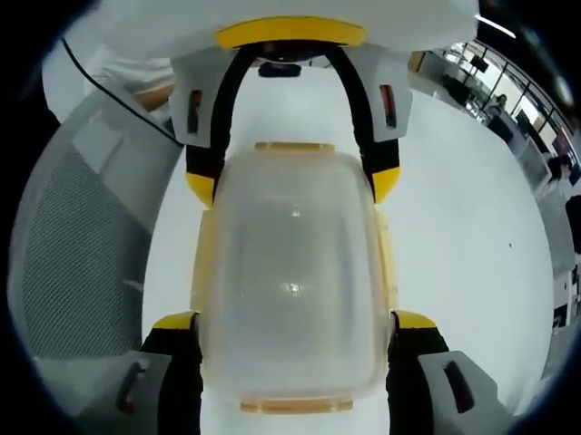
Depth check: which is nearer the camera, the point at (178, 249) or the point at (409, 188)?
Looks like the point at (178, 249).

Is the point at (195, 127) less than 2.2 in away from where the picture was taken? (Y/N)
N

Estimate how far from the lens the point at (416, 83) is. (Unit: inches)
83.9 in from the camera.

How far is the point at (418, 162) beyond the point at (410, 207) as seen from the camera (inches)?
Roughly 1.4 in farther from the camera.

What is the distance between the point at (410, 207) and the point at (178, 249), measured point to point (inches)?
It's about 10.9 in.

